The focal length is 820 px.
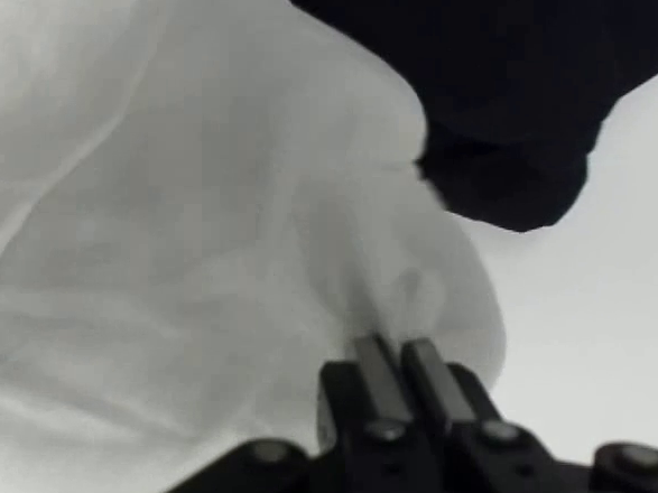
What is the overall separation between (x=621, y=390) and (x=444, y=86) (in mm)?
258

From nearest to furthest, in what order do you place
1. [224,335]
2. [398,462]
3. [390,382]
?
1. [398,462]
2. [390,382]
3. [224,335]

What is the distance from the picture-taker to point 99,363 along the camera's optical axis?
172 mm

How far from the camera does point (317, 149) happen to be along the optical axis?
0.186 m

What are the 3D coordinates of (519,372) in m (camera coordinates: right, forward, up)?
(0.123, 0.550, -0.083)

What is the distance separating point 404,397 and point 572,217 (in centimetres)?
41.1

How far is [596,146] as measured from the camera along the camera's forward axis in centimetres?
52.1

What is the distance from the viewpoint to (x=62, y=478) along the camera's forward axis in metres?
0.166

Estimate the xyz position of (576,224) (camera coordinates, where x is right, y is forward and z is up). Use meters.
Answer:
(0.152, 0.533, 0.013)

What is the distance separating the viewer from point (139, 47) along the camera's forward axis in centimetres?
19.4

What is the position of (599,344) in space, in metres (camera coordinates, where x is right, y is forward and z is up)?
(0.175, 0.559, -0.065)

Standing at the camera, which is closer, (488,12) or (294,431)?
(294,431)

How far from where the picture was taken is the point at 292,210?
0.182m

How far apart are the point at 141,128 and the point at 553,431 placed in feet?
1.469

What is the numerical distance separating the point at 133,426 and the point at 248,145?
0.222 feet

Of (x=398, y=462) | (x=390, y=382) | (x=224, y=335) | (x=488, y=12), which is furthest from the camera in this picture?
(x=488, y=12)

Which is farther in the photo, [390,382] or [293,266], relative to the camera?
[293,266]

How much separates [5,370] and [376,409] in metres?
0.083

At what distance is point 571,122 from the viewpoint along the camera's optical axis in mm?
467

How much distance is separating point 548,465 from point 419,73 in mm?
339

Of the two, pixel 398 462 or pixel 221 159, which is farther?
pixel 221 159

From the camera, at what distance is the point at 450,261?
0.172 metres

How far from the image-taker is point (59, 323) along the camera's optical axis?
175 mm
